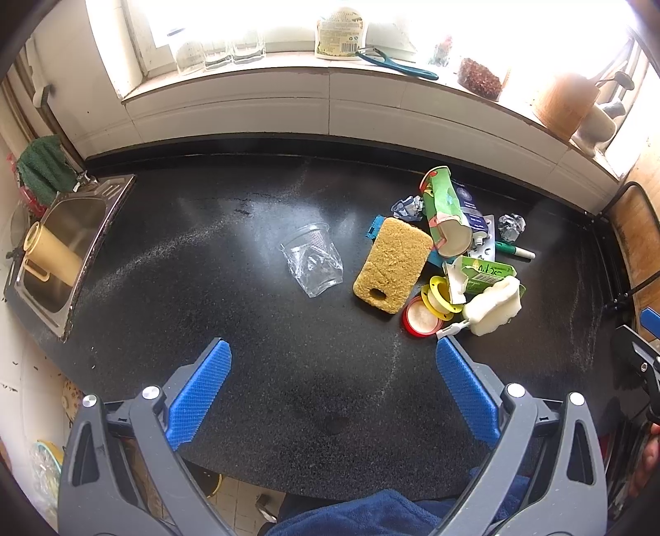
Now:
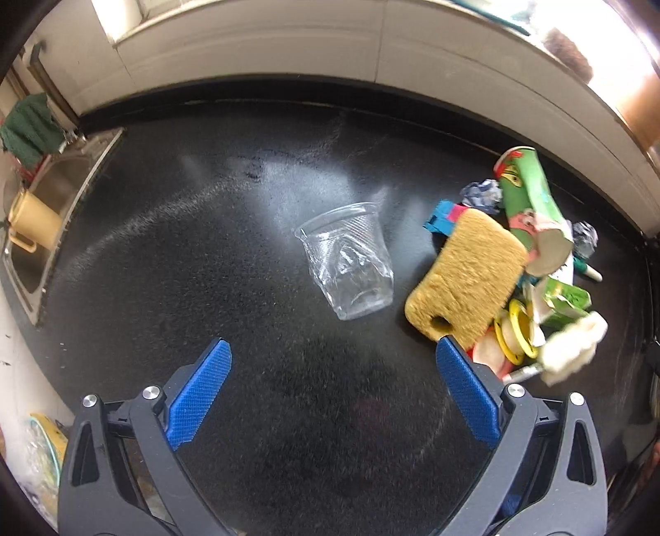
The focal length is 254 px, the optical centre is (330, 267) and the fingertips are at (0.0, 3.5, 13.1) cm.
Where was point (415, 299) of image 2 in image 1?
[357, 279]
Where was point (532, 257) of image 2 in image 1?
[441, 243]
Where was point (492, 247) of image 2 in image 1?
[404, 239]
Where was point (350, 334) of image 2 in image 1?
[319, 308]
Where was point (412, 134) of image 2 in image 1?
[359, 171]
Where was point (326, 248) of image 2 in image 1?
[299, 256]
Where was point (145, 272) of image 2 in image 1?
[172, 283]
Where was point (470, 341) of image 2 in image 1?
[399, 303]
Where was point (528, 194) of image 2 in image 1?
[435, 200]
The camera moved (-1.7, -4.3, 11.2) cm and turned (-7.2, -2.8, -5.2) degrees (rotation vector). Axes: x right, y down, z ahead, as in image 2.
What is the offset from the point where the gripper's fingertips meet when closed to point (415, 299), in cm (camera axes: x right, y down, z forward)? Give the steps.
Same point in image 1: (357, 279)
Lens distortion: small
Corrected for the turn = (357, 279) rotated by (7.2, 2.8, 5.2) degrees = (370, 250)
Parallax in y = 250 − 299 = -49 px
Pixels from centre = 250 − 267 = -17 px
Depth = (focal length × move down − pixels from centre × move ahead) / parallax = (254 × (-4.3) − (-17) × 11.2) / (-49) = (-1092.2 − (-190.4)) / (-49) = -901.8 / (-49) = 18.4 cm
Right of the camera ≈ 6.4 cm
Down from the camera ≈ 2.4 cm
From the fingertips = (right, down, depth) − fingertips = (6.4, 2.4, 18.4) − (0.0, 3.5, 13.1) = (6.4, -1.1, 5.3) cm
Between the fingers? no
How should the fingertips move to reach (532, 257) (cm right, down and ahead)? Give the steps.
Same point in image 1: (441, 243)
Lens distortion: too large to triangulate
Depth by eye ≈ 16.3 cm
Right of the camera ≈ 16.9 cm
Down from the camera ≈ -0.8 cm
From the fingertips = (right, down, depth) − fingertips = (16.9, -0.8, 16.3) − (0.0, 3.5, 13.1) = (16.9, -4.3, 3.2) cm
Between the fingers? no
